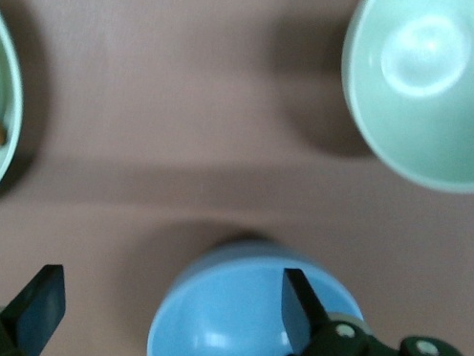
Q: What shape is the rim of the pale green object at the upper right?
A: The rim is round, although part of it lies outside the frame.
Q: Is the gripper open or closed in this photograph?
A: It is open.
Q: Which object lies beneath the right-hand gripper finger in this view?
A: The blue bowl
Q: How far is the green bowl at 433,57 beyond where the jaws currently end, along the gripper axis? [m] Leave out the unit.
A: 0.063
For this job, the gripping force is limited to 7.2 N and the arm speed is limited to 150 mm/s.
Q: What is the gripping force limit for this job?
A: The gripping force is limited to 7.2 N.
